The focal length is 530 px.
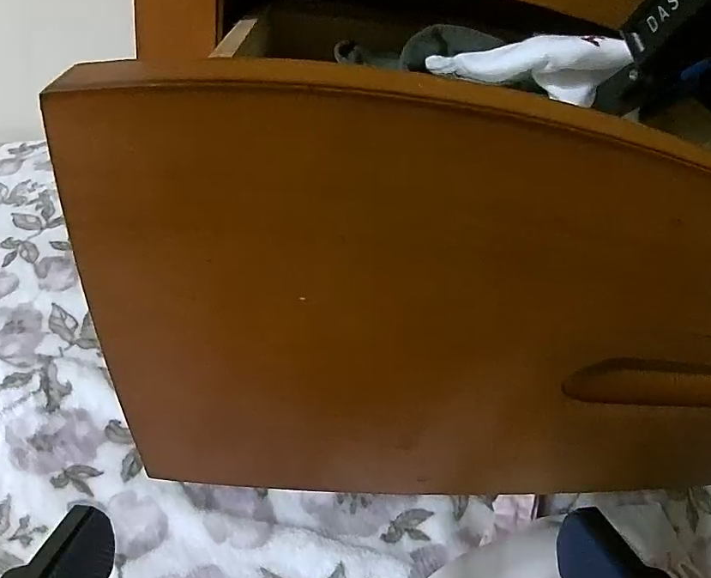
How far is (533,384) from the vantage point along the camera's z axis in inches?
6.02

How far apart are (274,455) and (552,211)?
0.397 ft

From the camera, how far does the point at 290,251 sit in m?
0.117

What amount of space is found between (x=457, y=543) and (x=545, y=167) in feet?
0.850

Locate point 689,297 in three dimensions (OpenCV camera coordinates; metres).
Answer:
(0.096, -0.001, 0.129)

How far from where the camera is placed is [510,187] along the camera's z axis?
0.107m

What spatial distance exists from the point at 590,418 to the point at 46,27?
792 mm

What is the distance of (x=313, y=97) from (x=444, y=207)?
3.6cm

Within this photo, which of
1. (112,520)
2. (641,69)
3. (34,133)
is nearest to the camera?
(641,69)

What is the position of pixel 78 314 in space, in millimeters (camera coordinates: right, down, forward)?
(-228, 16, 391)

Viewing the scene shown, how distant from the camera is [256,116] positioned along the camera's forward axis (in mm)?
95

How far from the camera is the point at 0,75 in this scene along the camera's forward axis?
0.621m

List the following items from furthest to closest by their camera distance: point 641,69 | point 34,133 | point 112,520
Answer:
1. point 34,133
2. point 112,520
3. point 641,69

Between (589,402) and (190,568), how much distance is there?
23.1cm

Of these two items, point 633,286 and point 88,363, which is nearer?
point 633,286

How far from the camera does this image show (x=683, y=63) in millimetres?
193

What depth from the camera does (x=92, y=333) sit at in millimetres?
378

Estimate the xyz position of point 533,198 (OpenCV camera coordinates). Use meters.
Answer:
(0.038, -0.020, 0.108)

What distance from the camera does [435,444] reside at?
0.570 ft

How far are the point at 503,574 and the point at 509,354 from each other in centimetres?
13.7

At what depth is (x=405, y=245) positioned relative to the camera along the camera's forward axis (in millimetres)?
117

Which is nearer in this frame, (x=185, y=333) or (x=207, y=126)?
(x=207, y=126)

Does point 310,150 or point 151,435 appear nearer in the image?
point 310,150
